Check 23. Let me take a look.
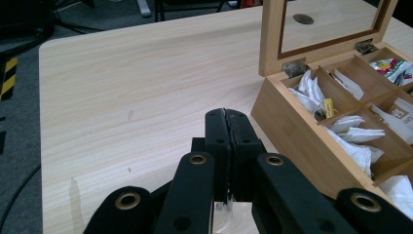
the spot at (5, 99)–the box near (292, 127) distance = 144cm.
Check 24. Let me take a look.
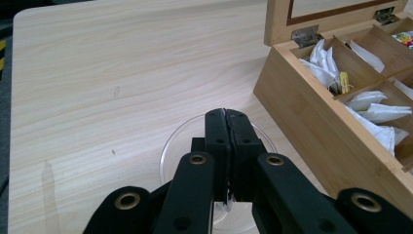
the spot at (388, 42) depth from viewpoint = 25cm.
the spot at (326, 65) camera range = 21cm.
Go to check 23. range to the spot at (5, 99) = 110cm.
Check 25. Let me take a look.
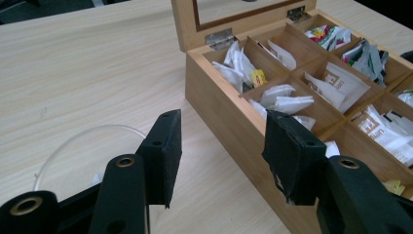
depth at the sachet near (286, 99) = 20cm.
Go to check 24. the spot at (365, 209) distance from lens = 5cm.
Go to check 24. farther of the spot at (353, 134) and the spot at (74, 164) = The spot at (74, 164).
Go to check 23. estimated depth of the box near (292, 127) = 24cm.
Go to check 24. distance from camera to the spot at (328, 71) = 20cm.
